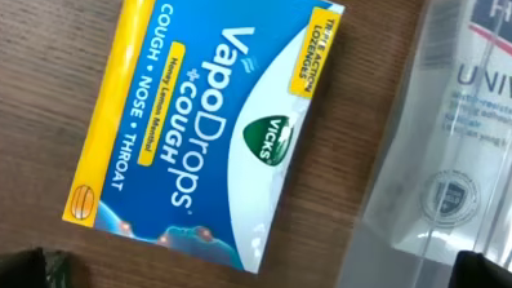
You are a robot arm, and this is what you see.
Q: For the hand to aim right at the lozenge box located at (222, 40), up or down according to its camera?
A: Direction: up.
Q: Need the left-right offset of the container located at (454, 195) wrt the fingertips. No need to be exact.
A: Best guess: 3 inches to the right.
